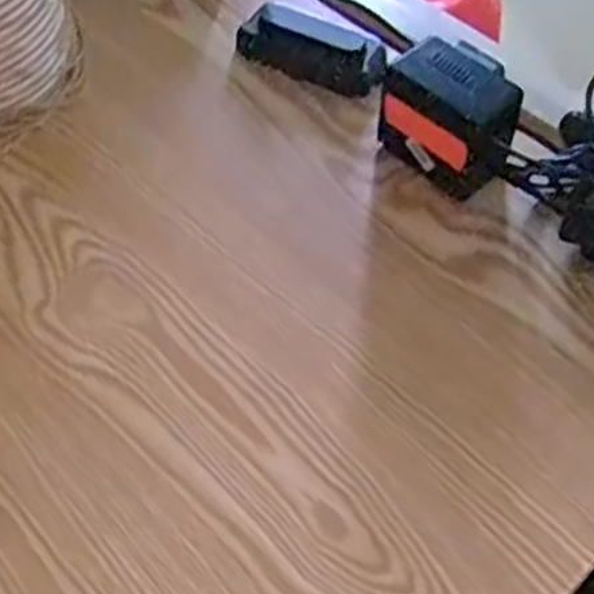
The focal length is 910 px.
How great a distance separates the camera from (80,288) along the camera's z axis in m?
0.544

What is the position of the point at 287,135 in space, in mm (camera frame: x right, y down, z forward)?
(-6, -111, 618)

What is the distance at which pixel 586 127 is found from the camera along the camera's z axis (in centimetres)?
54.7

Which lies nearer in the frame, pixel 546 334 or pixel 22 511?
pixel 22 511

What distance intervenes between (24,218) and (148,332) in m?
0.120

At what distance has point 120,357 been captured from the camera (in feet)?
1.697

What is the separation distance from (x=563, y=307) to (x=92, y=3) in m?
0.426

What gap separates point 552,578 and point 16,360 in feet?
1.007

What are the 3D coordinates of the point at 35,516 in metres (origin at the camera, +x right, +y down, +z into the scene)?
(-0.132, 0.111, 0.463)

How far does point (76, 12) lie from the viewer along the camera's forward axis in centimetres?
68.6

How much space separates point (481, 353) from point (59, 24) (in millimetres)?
375

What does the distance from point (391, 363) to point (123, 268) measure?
172 mm

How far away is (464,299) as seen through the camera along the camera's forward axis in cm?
54.4

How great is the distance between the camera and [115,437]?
490mm

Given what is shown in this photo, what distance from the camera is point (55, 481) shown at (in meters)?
0.474

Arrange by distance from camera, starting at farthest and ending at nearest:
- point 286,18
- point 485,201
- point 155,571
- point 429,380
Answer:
1. point 286,18
2. point 485,201
3. point 429,380
4. point 155,571

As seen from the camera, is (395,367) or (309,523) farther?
(395,367)

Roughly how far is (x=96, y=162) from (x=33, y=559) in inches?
10.46

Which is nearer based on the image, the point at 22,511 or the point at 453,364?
the point at 22,511

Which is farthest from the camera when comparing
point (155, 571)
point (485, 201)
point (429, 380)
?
point (485, 201)

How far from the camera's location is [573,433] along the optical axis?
496 mm

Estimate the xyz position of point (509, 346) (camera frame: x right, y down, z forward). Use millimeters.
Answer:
(122, 28, 524)

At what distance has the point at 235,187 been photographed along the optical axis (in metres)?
0.593
